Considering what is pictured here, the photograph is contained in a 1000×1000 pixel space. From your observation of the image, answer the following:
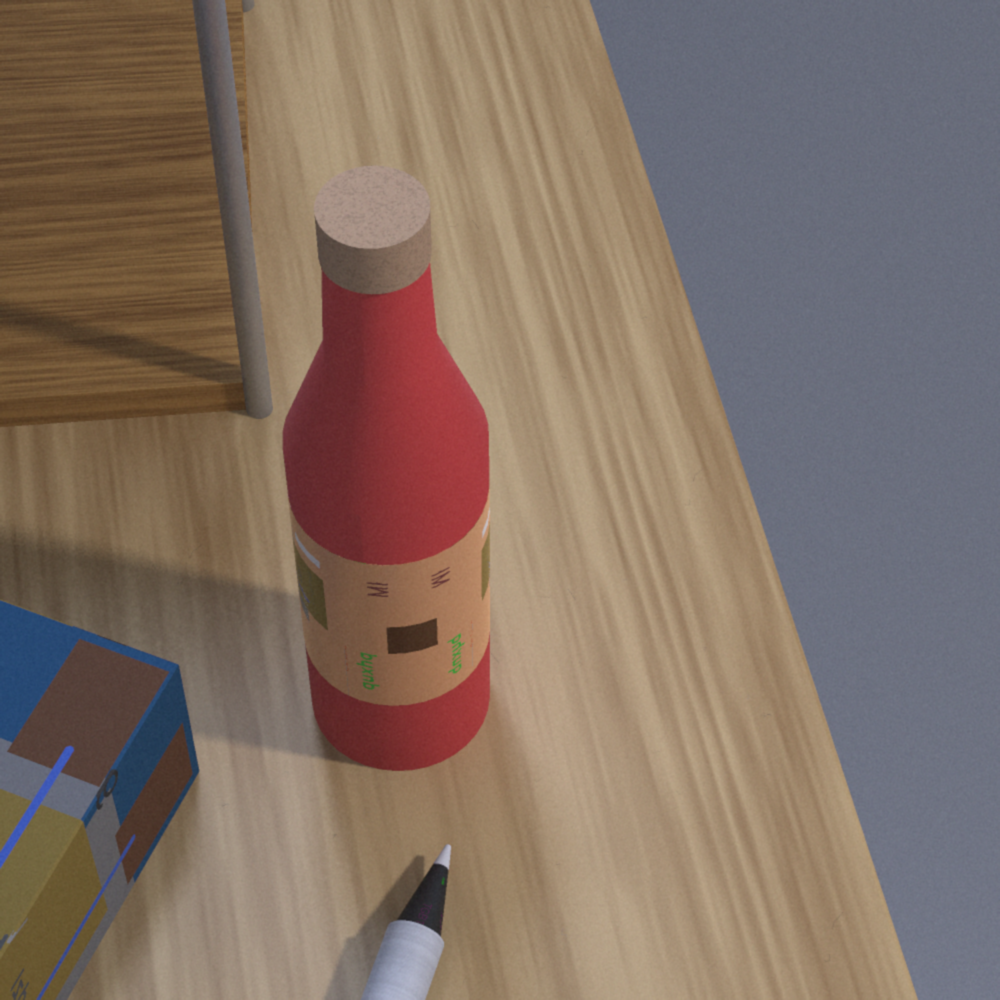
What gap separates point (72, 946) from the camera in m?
0.703

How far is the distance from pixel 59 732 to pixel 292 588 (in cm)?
13.3

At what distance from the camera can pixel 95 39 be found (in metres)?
0.959

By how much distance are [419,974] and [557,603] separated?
0.510ft

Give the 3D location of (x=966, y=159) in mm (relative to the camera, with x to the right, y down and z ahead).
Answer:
(433, -316, 2154)

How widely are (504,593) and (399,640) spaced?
10.9 centimetres

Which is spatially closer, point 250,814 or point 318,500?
point 318,500

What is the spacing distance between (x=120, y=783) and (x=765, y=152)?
156.0cm

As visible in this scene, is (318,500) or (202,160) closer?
(318,500)

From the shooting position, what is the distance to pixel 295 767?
765mm

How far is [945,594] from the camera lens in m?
1.852

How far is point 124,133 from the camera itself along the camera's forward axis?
3.035 ft

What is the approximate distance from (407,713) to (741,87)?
1.568 meters

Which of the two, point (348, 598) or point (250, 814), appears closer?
point (348, 598)

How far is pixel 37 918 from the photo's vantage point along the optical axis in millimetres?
669

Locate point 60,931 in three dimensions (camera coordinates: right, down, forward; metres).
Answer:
(-0.130, 0.128, 0.689)

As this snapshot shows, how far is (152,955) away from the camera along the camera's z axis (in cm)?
72.3

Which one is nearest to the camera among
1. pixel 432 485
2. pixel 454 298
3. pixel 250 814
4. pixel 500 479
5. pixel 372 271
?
pixel 372 271

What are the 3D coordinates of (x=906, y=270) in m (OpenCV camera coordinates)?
(0.362, -0.204, 2.068)

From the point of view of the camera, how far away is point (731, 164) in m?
2.149

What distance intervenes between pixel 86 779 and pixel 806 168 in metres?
1.564

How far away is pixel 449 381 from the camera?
64.7 centimetres

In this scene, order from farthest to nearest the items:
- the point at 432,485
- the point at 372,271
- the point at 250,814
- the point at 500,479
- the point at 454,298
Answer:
the point at 454,298
the point at 500,479
the point at 250,814
the point at 432,485
the point at 372,271
